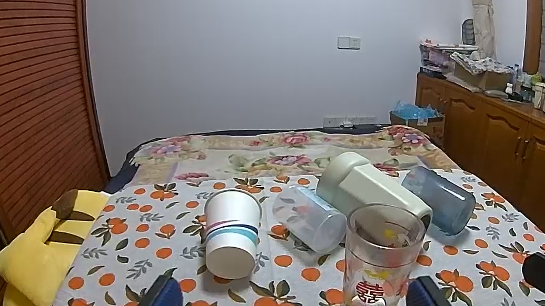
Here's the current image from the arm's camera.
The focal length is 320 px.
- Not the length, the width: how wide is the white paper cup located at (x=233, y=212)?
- Just about 2.2 inches.
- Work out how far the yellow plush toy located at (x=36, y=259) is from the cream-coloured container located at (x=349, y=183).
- 20.7 inches
